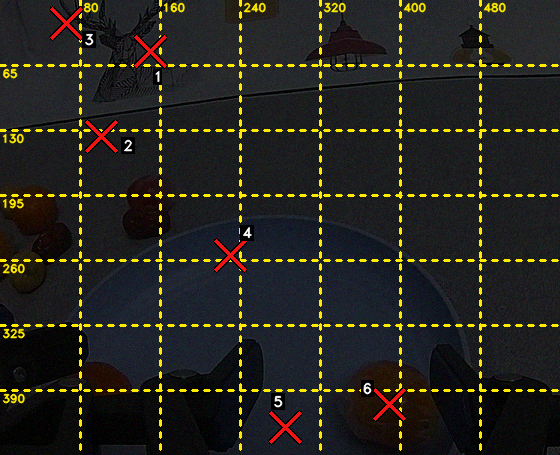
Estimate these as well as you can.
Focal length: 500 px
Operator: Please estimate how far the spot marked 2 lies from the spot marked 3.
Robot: 23.1cm
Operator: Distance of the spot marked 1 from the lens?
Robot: 54.4cm
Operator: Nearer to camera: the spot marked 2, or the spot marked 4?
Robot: the spot marked 4
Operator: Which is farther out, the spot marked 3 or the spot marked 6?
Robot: the spot marked 3
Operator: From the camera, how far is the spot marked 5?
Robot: 21.1cm
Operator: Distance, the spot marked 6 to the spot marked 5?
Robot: 5.3cm
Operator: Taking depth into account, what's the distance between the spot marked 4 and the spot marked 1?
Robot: 35.6cm
